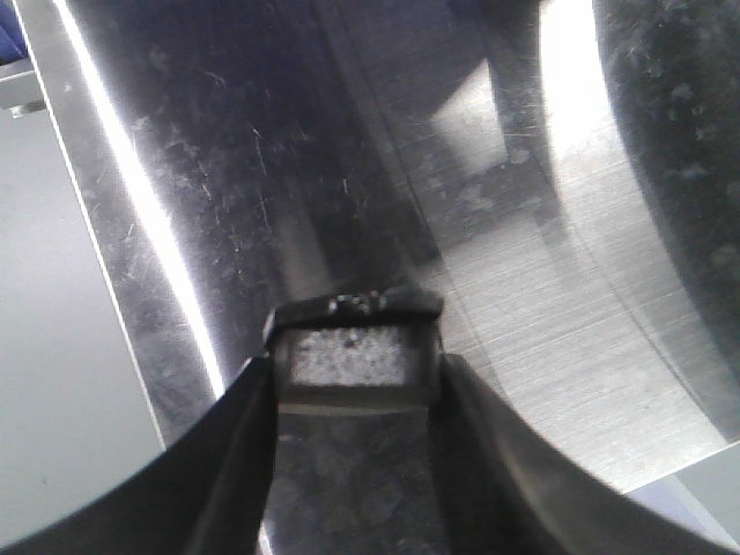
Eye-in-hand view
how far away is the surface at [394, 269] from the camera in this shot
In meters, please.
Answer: ~0.295 m
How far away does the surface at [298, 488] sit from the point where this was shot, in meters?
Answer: ~0.280 m
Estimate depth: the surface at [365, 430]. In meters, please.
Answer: ~0.285 m
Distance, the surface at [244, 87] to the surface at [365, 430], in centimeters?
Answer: ~18.8 cm
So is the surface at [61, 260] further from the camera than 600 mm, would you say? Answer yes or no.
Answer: Yes
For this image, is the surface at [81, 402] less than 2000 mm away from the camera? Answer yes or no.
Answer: Yes
